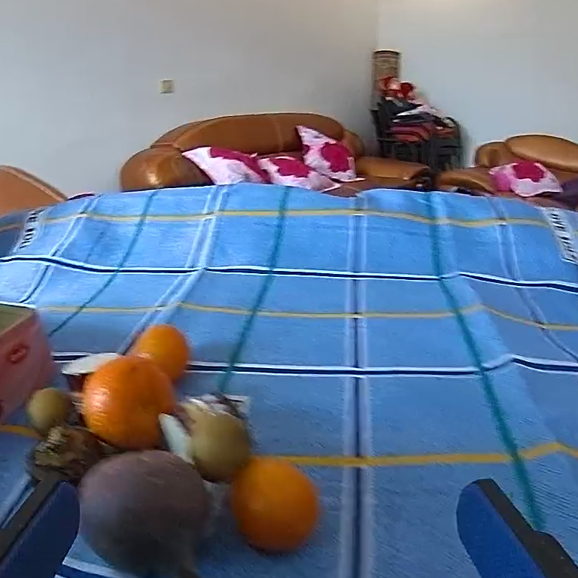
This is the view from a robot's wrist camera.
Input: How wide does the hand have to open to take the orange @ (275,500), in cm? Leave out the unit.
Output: 3.3
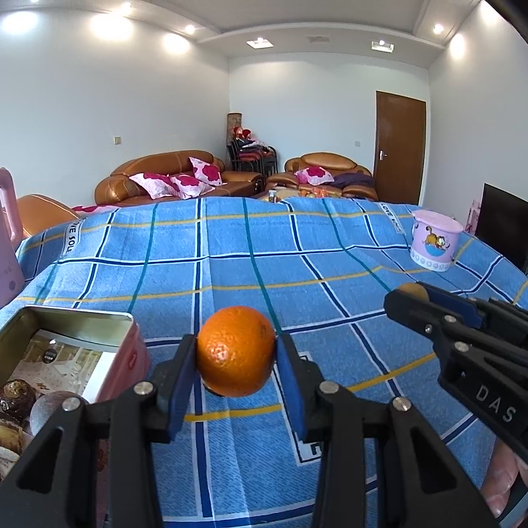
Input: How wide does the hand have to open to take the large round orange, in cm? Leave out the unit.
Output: 3.5
